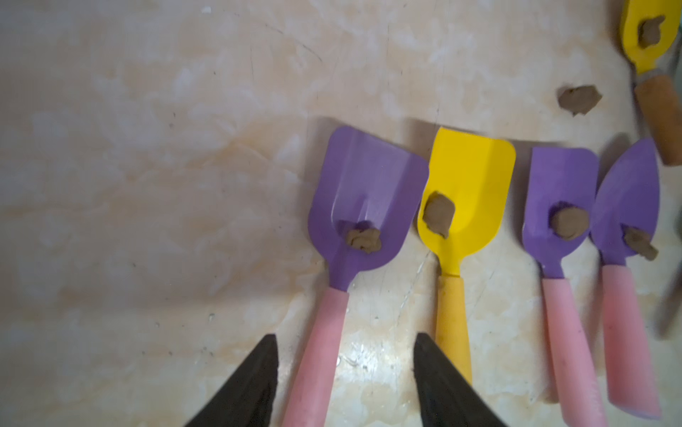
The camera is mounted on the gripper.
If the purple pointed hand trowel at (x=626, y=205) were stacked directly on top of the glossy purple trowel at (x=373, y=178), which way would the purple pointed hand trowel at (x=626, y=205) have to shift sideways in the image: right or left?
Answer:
left
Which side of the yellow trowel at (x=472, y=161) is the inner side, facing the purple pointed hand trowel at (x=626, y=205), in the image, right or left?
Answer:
right
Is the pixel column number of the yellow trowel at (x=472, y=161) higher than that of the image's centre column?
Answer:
yes
